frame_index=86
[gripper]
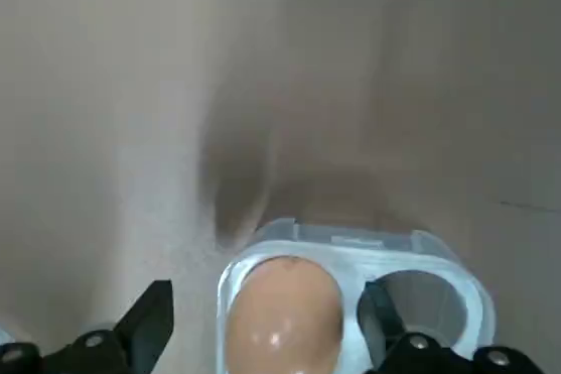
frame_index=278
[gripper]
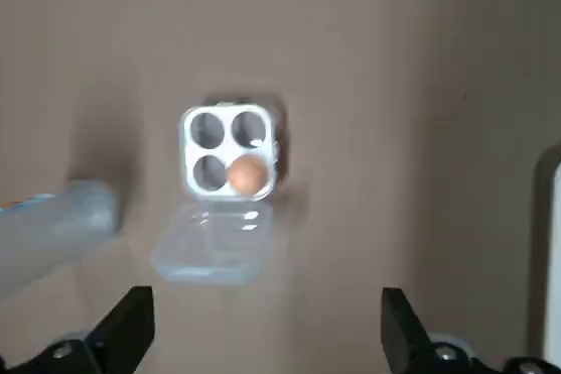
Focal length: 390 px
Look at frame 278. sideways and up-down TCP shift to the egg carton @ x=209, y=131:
86 millimeters to the left / 54 millimeters up
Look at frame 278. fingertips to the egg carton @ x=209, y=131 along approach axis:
287 millimeters
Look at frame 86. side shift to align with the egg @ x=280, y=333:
6 millimeters to the right
